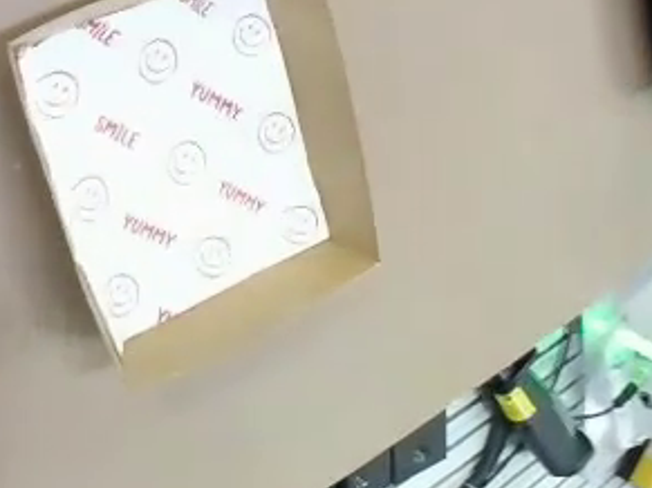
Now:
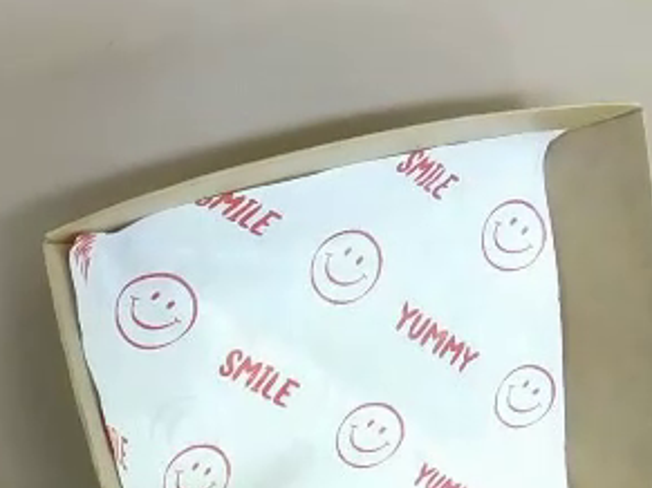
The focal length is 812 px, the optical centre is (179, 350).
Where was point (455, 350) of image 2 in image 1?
[228, 106]
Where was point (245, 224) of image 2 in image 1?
[101, 39]
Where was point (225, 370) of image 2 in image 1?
[97, 128]
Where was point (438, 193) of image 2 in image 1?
[204, 13]
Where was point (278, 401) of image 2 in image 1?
[130, 146]
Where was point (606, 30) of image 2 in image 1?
out of view
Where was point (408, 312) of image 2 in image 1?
[197, 85]
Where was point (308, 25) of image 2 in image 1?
out of view
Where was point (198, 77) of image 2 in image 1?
out of view
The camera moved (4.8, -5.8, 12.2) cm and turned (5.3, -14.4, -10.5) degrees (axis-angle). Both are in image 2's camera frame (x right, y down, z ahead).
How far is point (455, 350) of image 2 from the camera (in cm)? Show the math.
In image 1: (228, 106)
Lens distortion: too large to triangulate
Estimated depth ≈ 19.0 cm
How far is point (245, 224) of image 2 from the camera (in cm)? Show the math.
In image 1: (101, 39)
Lens distortion: too large to triangulate
Estimated depth ≈ 16.4 cm
